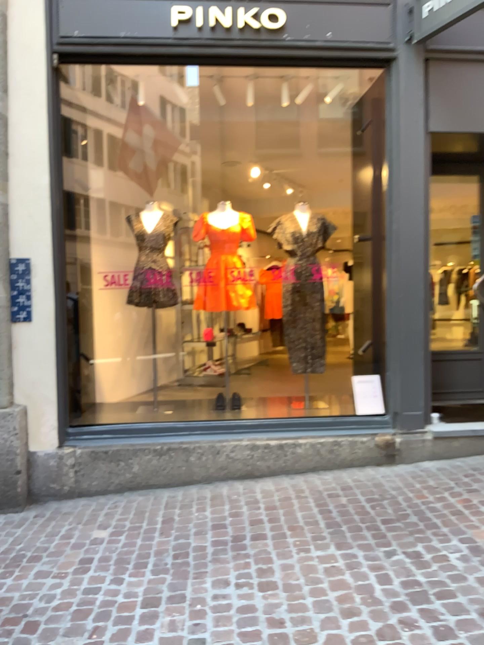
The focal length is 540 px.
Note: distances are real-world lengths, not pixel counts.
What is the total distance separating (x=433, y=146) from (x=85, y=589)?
3.85 m

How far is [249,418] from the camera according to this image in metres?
4.19

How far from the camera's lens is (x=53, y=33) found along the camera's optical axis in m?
3.81

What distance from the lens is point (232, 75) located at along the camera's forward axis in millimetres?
4219

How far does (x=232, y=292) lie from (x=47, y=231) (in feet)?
4.79

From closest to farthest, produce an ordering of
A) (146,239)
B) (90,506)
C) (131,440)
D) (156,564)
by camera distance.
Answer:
(156,564), (90,506), (131,440), (146,239)

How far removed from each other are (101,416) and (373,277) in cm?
244

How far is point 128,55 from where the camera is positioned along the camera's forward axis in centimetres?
389

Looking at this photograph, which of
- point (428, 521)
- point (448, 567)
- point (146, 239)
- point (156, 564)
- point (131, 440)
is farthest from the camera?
point (146, 239)

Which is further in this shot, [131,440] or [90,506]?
[131,440]

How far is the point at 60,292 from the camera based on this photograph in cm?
397

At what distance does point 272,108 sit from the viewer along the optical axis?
453 centimetres

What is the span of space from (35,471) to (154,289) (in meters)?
1.54

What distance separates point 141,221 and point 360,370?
7.15 feet

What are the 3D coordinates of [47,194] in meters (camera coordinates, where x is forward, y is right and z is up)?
(3.81, -1.38, 0.89)

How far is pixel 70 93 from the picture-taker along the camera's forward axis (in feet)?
13.4

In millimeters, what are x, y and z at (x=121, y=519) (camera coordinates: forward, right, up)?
(3414, -771, -1254)

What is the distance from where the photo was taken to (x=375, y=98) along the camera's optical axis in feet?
13.8

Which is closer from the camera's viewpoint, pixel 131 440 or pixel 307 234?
pixel 131 440

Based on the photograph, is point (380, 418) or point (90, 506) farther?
point (380, 418)

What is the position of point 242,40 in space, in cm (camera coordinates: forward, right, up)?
(389, -1, 202)

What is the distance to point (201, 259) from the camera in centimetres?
439

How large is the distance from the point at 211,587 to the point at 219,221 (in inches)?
109
